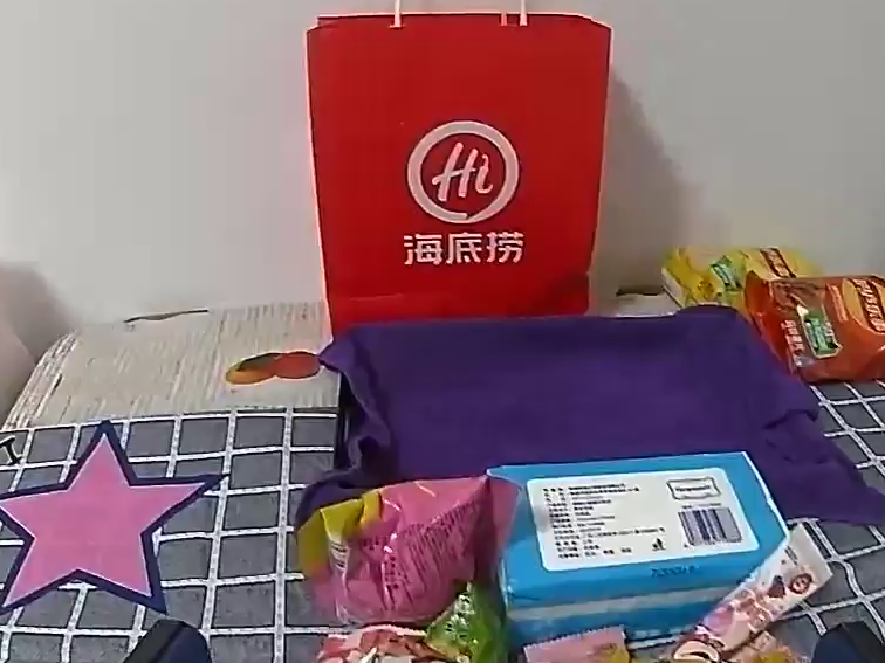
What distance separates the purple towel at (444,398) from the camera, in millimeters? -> 542 mm
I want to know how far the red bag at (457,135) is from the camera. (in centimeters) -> 50.7 cm
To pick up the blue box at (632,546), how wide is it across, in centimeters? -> 10.0 cm
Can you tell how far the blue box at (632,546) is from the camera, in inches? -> 13.9 in
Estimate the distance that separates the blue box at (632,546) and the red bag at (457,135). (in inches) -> 13.1 in
